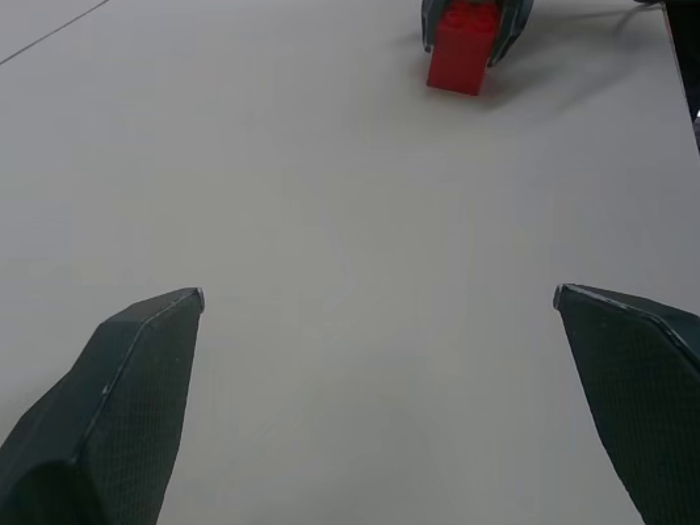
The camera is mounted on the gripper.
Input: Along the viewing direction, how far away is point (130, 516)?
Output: 0.063 m
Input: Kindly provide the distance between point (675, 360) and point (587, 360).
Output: 0.022 m
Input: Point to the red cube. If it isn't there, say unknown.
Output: (459, 61)
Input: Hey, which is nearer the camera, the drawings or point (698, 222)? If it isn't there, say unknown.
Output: unknown
